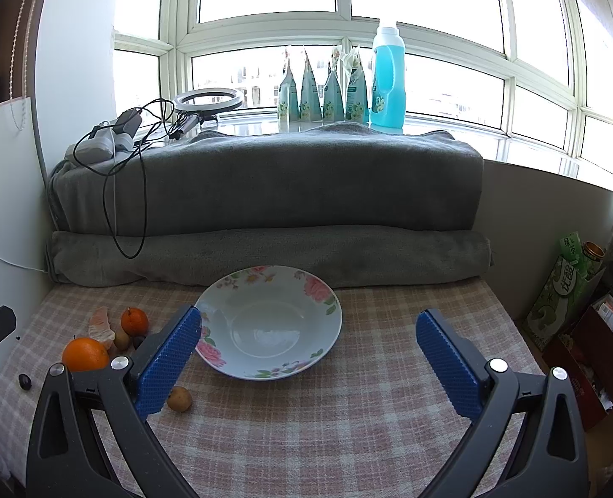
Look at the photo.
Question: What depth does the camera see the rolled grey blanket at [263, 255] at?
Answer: 36 centimetres

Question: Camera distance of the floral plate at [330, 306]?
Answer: 31 centimetres

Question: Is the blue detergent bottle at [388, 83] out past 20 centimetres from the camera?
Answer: yes

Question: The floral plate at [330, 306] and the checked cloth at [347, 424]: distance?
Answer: 14 centimetres

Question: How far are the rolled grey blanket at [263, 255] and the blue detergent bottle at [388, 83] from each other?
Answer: 52 centimetres

